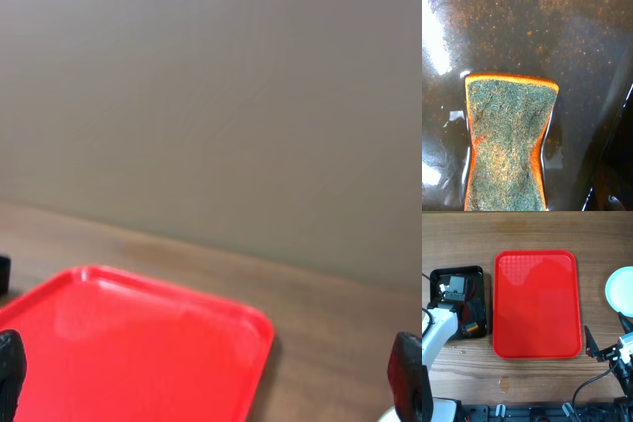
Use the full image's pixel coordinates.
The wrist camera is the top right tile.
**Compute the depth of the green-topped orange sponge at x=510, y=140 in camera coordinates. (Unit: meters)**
Approximately 0.115 m.

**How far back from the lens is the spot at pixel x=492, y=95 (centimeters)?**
10.8 cm or so.

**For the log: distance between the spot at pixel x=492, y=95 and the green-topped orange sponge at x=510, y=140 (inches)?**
approx 1.2 in

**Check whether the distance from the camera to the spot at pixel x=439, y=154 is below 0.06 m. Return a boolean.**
False

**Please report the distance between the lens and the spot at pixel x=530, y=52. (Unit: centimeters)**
13.4 cm.

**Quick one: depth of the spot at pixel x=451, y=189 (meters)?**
About 0.138 m from the camera.

